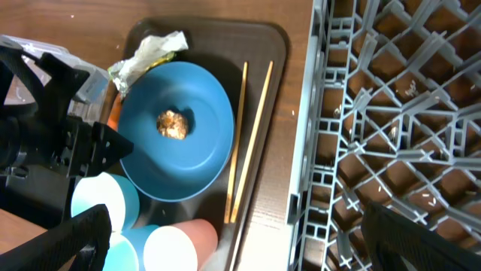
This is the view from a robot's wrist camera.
(1) I'm curious how wide the brown food scrap is.
[a] 1.0 in [b] 3.7 in [c] 2.4 in [d] 1.5 in
Solution: d
